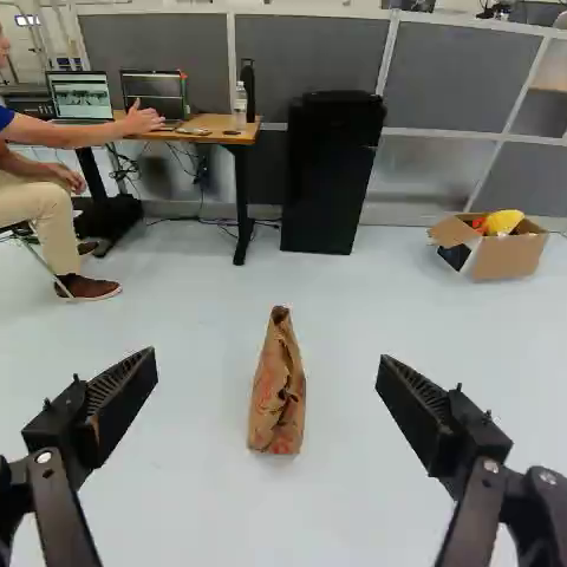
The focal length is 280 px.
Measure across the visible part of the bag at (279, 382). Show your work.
Real span ≈ 44.1 cm
Opposite edges: (274, 452), (286, 308)
Apparent span = √((286 − 274)² + (452 − 308)²) = 144 px
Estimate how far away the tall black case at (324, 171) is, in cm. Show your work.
Real span ≈ 42.1 cm
Opposite edges: (289, 169), (370, 174)
Apparent span = √((370 − 289)² + (174 − 169)²) = 81 px
Distance from the camera = focal length × real span ÷ apparent span = 280 × 42.1 ÷ 81 = 145.5 cm
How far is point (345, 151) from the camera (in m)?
1.41
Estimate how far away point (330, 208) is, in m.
1.60
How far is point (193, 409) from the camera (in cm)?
100.9
